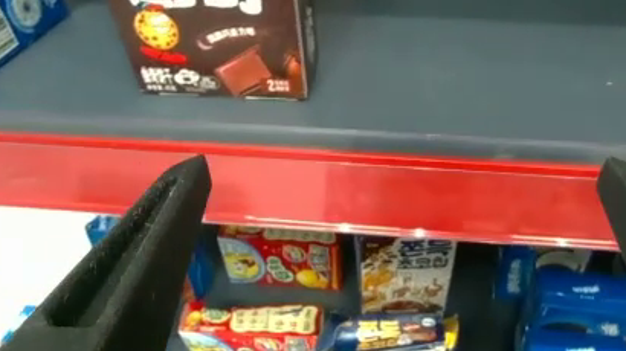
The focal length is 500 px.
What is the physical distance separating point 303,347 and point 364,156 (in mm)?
339

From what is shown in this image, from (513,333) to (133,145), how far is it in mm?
482

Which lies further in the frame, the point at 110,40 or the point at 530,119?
the point at 110,40

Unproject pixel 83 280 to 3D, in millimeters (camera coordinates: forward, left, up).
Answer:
(89, 39, -18)

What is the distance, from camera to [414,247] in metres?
0.502

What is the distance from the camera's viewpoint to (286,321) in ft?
1.640

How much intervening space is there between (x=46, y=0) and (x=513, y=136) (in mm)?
280

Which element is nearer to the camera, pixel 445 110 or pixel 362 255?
pixel 445 110

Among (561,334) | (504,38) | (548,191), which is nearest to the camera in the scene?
(548,191)

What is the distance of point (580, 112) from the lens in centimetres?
22.9

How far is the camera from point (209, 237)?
2.073 feet

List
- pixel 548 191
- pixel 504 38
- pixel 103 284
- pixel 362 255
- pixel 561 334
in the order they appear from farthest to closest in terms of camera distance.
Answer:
pixel 362 255 → pixel 561 334 → pixel 504 38 → pixel 548 191 → pixel 103 284

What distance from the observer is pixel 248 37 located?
9.10 inches

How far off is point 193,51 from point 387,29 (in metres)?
0.118

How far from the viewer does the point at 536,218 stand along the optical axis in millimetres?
216

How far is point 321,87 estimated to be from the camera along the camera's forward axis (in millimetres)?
257

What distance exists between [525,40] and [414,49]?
67 mm

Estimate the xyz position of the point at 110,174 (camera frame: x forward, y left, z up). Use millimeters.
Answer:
(247, 95, 0)

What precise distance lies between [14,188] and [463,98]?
0.742ft

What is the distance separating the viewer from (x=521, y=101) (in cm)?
23.7

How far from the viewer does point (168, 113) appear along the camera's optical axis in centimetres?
24.6

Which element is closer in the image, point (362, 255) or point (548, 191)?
point (548, 191)

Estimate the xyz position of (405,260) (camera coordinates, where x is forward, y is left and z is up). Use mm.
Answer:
(513, -99, -89)
